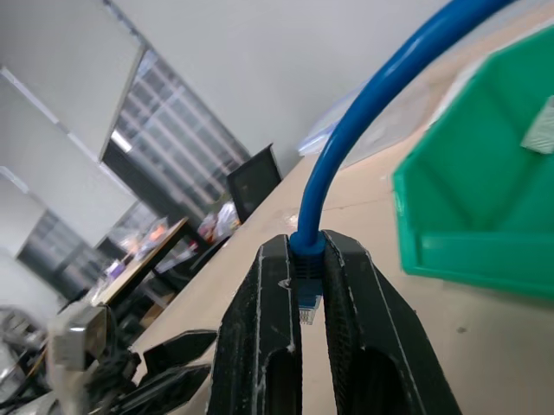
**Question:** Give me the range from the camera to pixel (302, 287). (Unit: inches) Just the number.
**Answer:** 3.6

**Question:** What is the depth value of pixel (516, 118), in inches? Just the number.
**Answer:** 9.6

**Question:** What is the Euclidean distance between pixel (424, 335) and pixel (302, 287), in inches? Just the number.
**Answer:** 1.4

